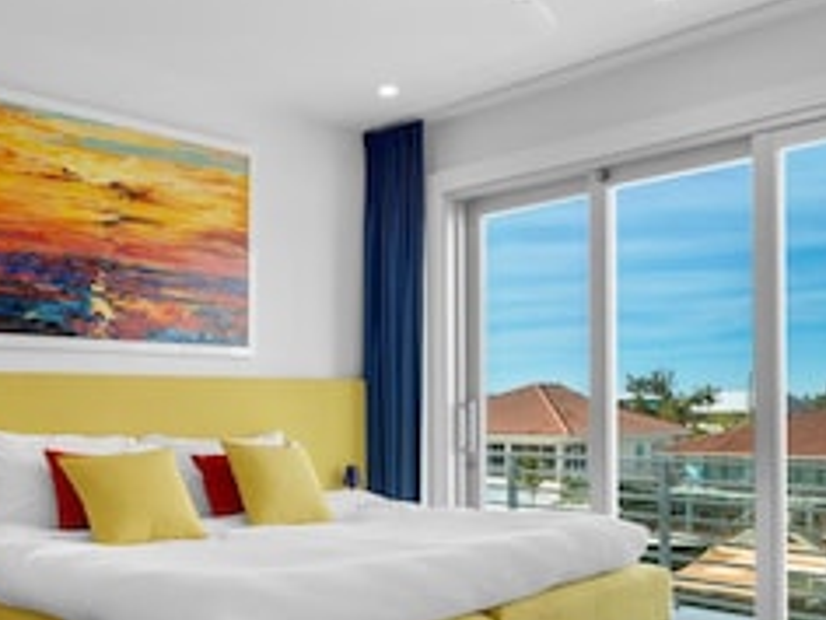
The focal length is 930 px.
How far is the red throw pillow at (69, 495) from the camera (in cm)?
343.0
